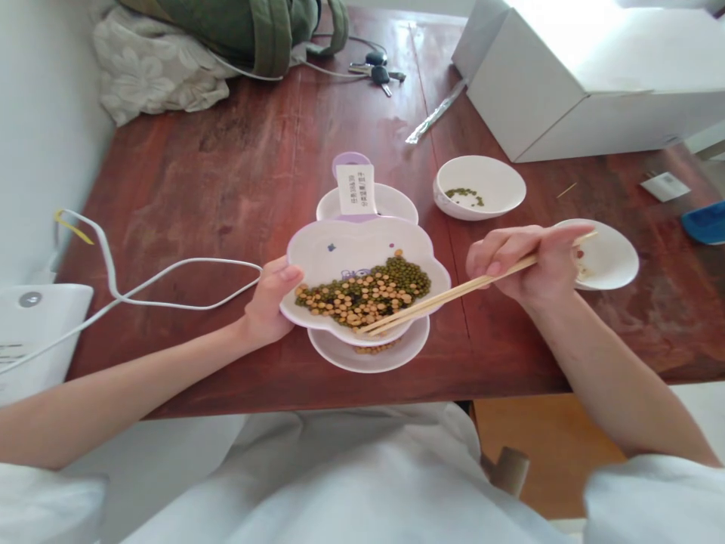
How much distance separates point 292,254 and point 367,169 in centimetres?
10.6

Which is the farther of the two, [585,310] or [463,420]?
[463,420]

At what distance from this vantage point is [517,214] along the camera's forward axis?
1.185ft

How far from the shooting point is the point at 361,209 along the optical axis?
0.189m

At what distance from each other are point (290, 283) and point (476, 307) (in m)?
0.247

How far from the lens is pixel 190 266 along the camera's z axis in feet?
0.952

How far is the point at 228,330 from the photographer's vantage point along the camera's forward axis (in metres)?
0.225

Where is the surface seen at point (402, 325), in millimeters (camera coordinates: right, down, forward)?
(35, 62, 210)

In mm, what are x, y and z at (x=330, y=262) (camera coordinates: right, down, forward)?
(-30, -12, 226)

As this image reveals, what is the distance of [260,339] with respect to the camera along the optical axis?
0.697 ft

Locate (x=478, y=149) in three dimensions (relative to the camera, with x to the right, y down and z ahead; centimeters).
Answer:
(19.8, -27.5, 40.1)

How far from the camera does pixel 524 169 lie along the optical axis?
15.47 inches

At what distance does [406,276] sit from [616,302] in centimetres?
33.1

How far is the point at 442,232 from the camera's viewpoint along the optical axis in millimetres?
345

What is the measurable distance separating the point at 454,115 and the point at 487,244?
0.412 meters

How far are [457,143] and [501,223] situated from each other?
0.673 feet

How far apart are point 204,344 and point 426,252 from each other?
0.738 ft

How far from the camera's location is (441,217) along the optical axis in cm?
35.1

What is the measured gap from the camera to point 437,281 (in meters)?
0.220
